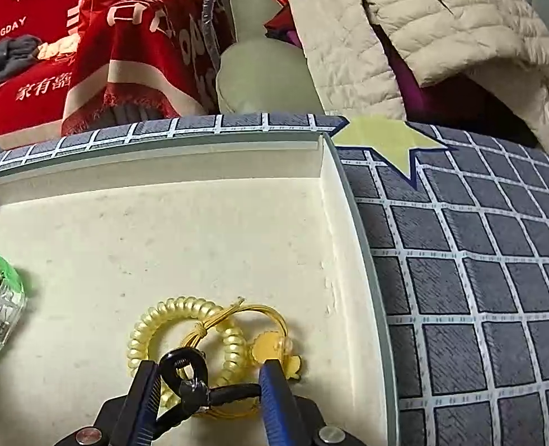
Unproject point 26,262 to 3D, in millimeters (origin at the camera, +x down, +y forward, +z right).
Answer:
(20, 178, -157)

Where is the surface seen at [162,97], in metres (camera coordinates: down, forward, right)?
(-0.300, 0.738, -0.244)

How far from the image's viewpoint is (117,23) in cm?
60.3

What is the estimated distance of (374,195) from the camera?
0.736 ft

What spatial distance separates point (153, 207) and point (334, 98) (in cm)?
34.5

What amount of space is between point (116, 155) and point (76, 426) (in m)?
0.17

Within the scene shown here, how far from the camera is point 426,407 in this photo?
0.417ft

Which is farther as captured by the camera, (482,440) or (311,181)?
(311,181)

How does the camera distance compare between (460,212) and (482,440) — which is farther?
(460,212)

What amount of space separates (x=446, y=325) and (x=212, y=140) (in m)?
0.17

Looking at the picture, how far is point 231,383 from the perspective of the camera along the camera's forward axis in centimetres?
12.8

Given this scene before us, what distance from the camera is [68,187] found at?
0.22 meters

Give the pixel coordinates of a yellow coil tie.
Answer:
[161,328]

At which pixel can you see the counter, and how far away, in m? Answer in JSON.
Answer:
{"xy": [497, 295], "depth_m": 0.170}

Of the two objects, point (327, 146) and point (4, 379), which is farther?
point (327, 146)

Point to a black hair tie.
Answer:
(186, 387)

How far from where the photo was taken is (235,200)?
0.22 meters

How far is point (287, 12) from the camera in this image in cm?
72.0

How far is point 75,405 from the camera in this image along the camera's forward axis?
0.390 ft

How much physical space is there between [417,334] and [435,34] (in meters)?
0.42
